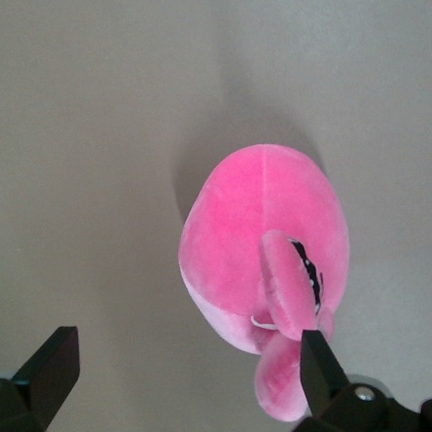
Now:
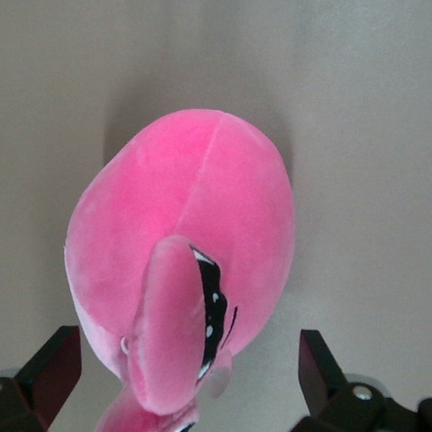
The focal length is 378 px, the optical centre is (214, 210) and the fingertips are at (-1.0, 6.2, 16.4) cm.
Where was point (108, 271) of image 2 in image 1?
[227, 274]
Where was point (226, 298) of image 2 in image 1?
[313, 264]
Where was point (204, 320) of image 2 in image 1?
[307, 274]
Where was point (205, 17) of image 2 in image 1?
[224, 82]
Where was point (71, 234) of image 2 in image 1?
[187, 261]
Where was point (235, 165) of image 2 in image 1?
[286, 177]
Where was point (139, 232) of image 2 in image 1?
[239, 241]
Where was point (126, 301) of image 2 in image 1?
[246, 288]
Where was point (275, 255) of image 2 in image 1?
[335, 229]
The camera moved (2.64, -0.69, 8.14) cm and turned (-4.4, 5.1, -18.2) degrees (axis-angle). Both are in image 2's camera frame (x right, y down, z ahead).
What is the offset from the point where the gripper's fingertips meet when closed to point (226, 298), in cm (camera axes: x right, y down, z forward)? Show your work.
Match in image 1: (313, 264)
Lens distortion: small
Without the rotation = (313, 264) rotated by (4.4, -5.1, 18.2) degrees = (261, 257)
Parallax in y = 257 - 298 = -41 px
Pixels from centre = 257 - 210 = 47 px
Depth = (focal length · move down - pixels from centre · move ahead) / parallax = (378 · (-0.69) - 47 · 8.14) / (-41) = (-260.82 - 382.58) / (-41) = -643.4 / (-41) = 15.7 cm
Right of the camera = (x - centre x) · depth / focal length = (226 - 214) · 15.7 / 378 = 0.5 cm
Down from the camera = (y - centre y) · depth / focal length = (298 - 210) · 15.7 / 378 = 3.7 cm
From the fingertips = (right, down, depth) - fingertips = (0.5, 3.7, 15.7) - (-1.0, 6.2, 16.4) = (1.5, -2.5, -0.7) cm
Between the fingers? no
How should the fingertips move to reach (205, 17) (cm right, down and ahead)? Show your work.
Match in image 1: (224, 82)
Lens distortion: small
Without the rotation = (224, 82) rotated by (4.4, -5.1, 18.2) degrees = (236, 54)
Parallax in y = 54 - 17 = 37 px
Pixels from centre = 54 - 210 = -156 px
Depth = (focal length · move down - pixels from centre · move ahead) / parallax = (378 · (-0.69) - (-156) · 8.14) / 37 = (-260.82 - (-1269.84)) / 37 = 1009.02 / 37 = 27.3 cm
Right of the camera ≈ -0.6 cm
Down from the camera ≈ -14.1 cm
From the fingertips = (right, down, depth) - fingertips = (-0.6, -14.1, 27.3) - (-1.0, 6.2, 16.4) = (0.4, -20.3, 10.9) cm
Between the fingers? no
